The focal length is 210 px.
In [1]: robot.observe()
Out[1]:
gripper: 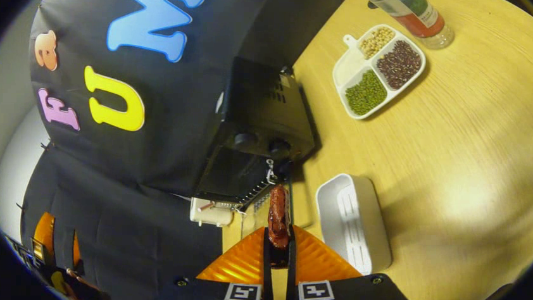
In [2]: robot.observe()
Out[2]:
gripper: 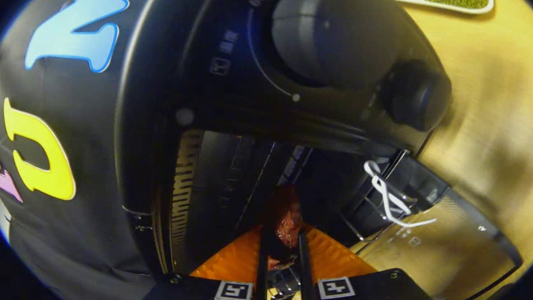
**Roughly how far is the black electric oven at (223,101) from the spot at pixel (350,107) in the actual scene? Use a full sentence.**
The segment joining the black electric oven at (223,101) and the spot at pixel (350,107) has a length of 1.9 inches.

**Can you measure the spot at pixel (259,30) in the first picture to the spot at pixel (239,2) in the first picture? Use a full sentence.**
In the real scene, the spot at pixel (259,30) in the first picture and the spot at pixel (239,2) in the first picture are separated by 4.3 inches, point to point.

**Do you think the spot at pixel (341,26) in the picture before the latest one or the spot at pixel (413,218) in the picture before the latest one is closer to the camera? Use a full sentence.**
The spot at pixel (341,26) in the picture before the latest one and the spot at pixel (413,218) in the picture before the latest one differ in depth, and the closer of them is the spot at pixel (413,218) in the picture before the latest one.

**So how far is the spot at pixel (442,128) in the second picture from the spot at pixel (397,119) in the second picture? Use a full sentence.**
The spot at pixel (442,128) in the second picture and the spot at pixel (397,119) in the second picture sit about 3.5 inches from each other.

